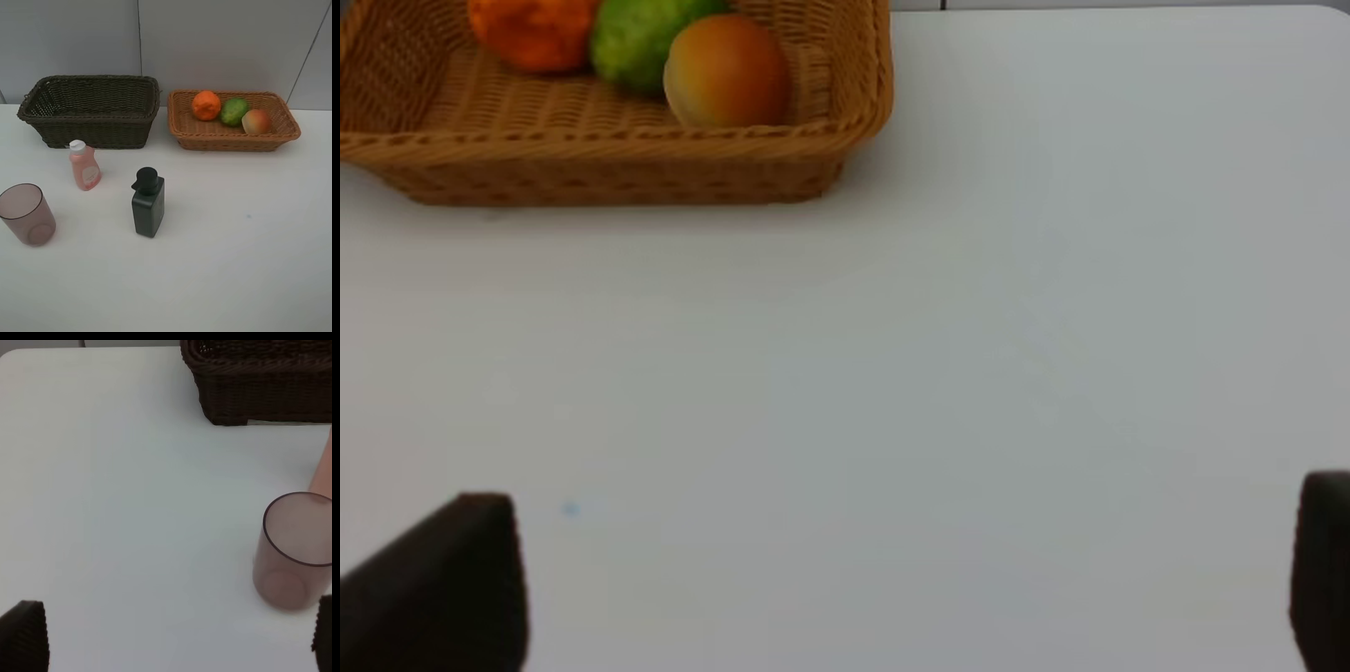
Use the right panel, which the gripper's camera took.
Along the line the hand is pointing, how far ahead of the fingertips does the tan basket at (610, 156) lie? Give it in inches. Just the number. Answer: 14.8
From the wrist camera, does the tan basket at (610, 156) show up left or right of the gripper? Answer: left
